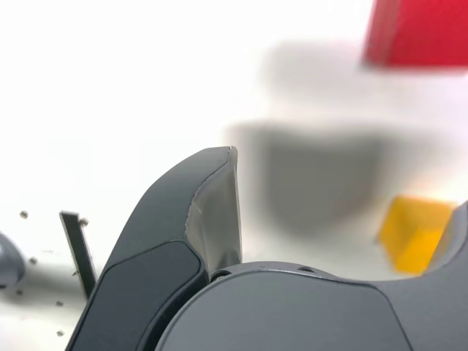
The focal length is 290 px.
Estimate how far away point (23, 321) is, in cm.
37.9
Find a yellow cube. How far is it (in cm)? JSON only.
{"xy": [413, 230], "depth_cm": 18.8}
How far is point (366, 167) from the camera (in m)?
0.208
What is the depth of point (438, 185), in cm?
20.6
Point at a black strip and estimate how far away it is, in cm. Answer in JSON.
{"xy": [79, 248], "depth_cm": 29.5}
